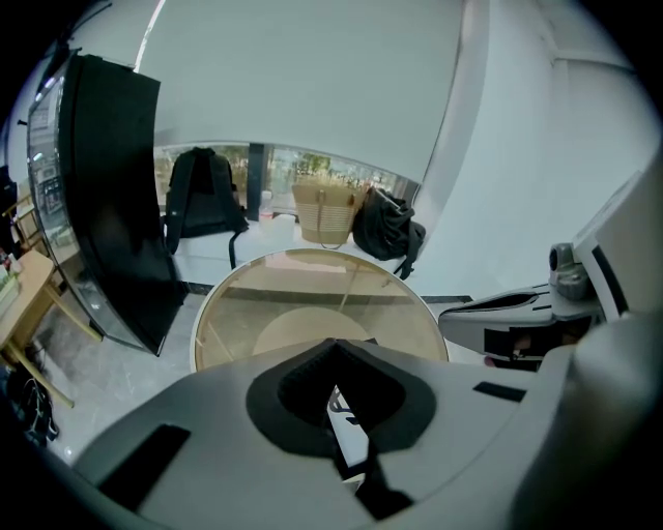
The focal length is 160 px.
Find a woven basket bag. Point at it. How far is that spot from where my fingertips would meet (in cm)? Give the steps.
Where the fingertips would meet: at (344, 335), depth ≈ 11.0 cm
Woven basket bag: at (323, 212), depth ≈ 64.8 cm
Forward = object depth − fingertip depth = 64.8 − 11.0 = 53.8 cm
Right of the fingertips ≈ -4.9 cm
Down from the fingertips ≈ -27.3 cm
Distance = √(forward² + right² + down²) = √(53.8² + (-4.9)² + (-27.3)²) = 60.5 cm
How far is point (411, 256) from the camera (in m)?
0.73
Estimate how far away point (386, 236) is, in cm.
65.8
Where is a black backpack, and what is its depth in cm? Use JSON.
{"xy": [202, 197], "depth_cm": 51.5}
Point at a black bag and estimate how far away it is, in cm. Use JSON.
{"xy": [385, 230], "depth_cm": 64.3}
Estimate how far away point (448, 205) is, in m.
0.66
